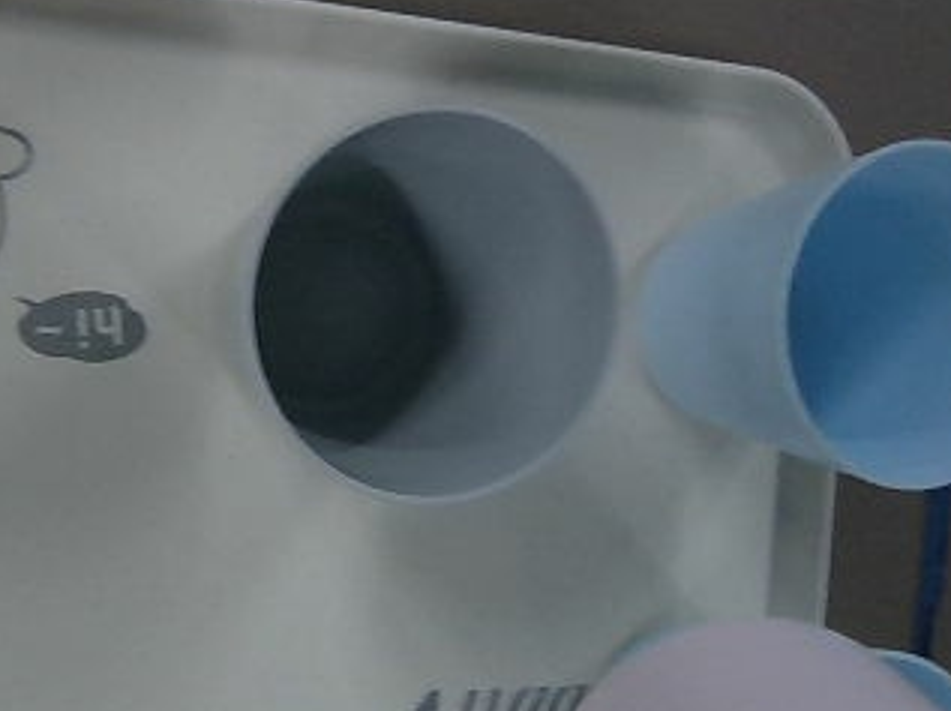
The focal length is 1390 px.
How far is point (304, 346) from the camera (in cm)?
33.8
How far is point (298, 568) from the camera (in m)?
0.341
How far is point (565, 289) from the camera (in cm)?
29.4
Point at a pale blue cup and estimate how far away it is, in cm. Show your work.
Position in the image: (763, 295)
Edge pixels: (803, 177), (916, 487)
Apparent size = sqrt((916 - 803)^2 + (487 - 177)^2) = 330 px
Real size: about 7.4 cm
Depth = focal length * real size / apparent size = 1390 * 7.4 / 330 = 31.2 cm
